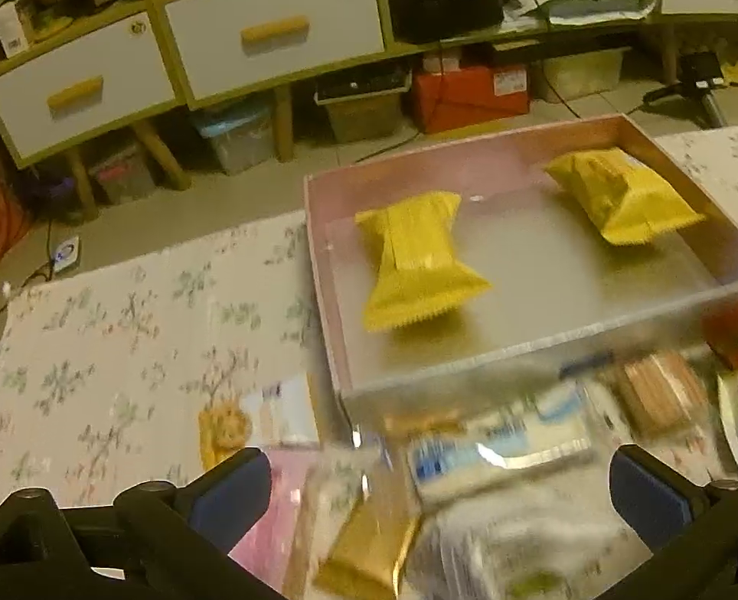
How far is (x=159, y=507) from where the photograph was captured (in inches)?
3.54

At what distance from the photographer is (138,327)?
0.398 m

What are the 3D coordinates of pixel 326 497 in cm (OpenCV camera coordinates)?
(-2.3, 10.1, 28.0)

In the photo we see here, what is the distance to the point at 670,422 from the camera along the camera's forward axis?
0.244m

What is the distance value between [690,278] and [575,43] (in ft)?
2.918

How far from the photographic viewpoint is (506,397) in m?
0.284

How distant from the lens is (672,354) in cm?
26.7

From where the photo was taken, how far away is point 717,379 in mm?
269

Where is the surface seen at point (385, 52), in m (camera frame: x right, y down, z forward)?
(0.021, -0.454, 0.981)

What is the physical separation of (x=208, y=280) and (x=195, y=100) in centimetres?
70.3

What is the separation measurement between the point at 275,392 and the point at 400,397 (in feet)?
0.282

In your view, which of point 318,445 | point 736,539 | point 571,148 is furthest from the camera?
point 571,148

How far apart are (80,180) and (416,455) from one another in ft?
3.533

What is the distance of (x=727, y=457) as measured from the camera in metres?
0.240

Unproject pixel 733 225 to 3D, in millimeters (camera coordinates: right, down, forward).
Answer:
(217, -47, 291)

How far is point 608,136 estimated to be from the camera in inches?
15.93

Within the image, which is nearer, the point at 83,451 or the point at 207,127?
the point at 83,451

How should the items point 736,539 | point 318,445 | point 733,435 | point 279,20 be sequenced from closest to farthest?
point 736,539 < point 733,435 < point 318,445 < point 279,20

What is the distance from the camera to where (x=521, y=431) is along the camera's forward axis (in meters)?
0.254

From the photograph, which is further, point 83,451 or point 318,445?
point 83,451

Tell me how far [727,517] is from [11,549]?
0.389 feet

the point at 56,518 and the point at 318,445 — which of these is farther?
the point at 318,445

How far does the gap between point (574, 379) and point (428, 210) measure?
0.137 metres
